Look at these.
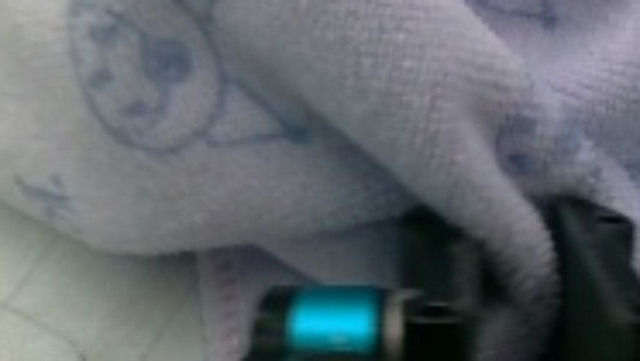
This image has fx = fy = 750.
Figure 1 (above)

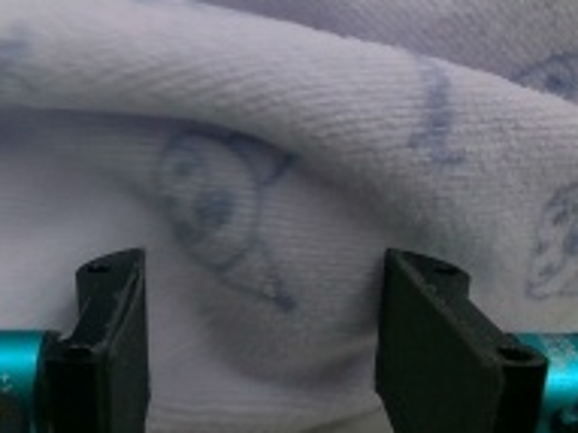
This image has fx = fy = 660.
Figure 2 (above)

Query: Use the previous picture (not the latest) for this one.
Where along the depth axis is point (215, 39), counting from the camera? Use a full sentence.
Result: The z-distance from the camera to point (215, 39) is 8.9 cm.
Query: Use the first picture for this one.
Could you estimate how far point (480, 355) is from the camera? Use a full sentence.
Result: The range from the camera to point (480, 355) is 8.8 cm.
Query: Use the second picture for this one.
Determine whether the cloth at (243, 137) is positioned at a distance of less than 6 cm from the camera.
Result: No
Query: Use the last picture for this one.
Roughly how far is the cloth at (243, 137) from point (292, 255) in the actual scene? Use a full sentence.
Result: The cloth at (243, 137) and point (292, 255) are 1.8 cm apart.
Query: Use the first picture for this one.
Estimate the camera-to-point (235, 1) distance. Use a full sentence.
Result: Relative to the camera, point (235, 1) sits at a depth of 8.6 cm.
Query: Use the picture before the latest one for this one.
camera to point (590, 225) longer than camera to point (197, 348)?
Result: No
